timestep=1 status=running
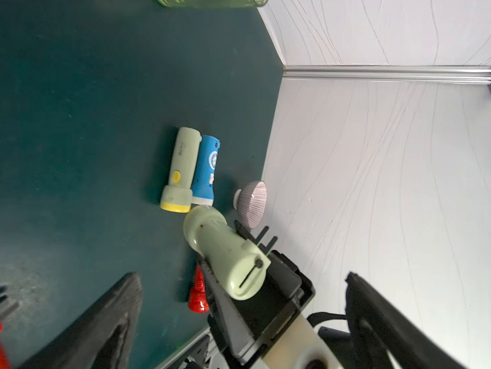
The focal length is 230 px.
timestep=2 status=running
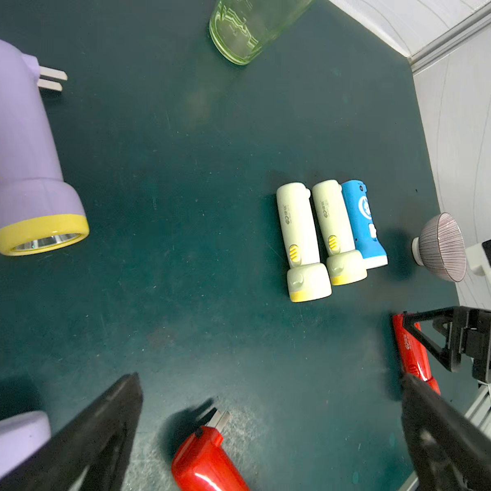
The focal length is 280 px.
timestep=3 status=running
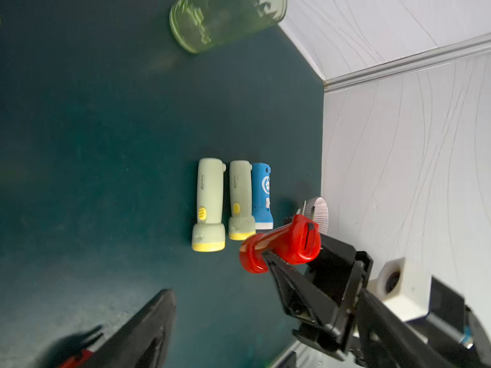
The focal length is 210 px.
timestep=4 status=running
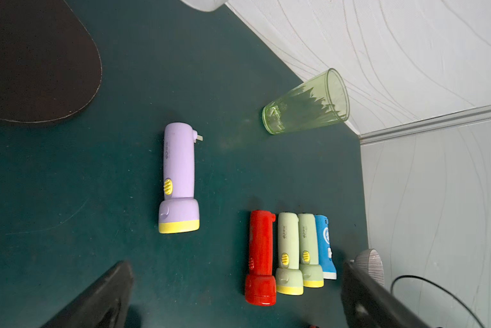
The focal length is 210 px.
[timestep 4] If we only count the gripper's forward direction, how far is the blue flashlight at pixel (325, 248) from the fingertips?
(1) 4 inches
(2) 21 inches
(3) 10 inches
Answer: (3) 10 inches
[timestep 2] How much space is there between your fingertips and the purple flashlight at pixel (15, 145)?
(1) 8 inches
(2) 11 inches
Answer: (1) 8 inches
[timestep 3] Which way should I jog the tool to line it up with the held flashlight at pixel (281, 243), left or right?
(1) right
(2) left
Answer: (1) right
